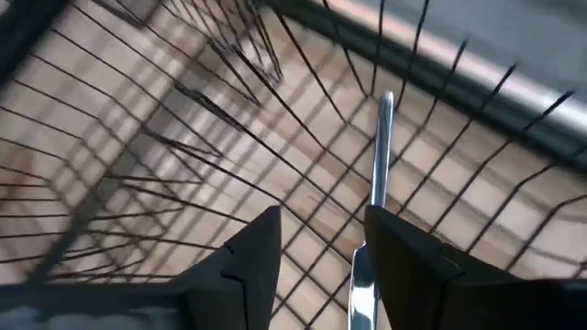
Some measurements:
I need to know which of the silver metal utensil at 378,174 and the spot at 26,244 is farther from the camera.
The spot at 26,244.
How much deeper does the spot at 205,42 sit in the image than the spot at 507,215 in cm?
11.1cm.
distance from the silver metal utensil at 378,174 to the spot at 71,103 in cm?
35.8cm.
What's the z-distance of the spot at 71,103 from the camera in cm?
34.3cm.
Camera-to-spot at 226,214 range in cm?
25.7cm.
